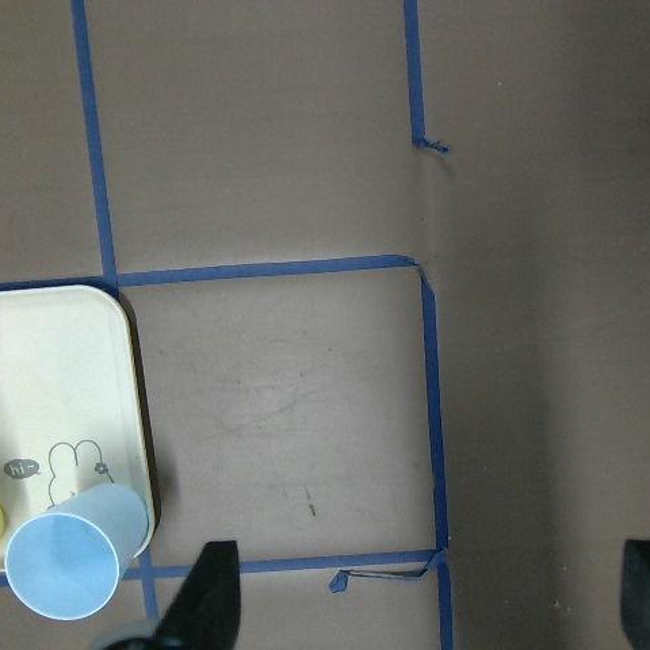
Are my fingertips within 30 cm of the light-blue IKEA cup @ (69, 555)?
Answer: no
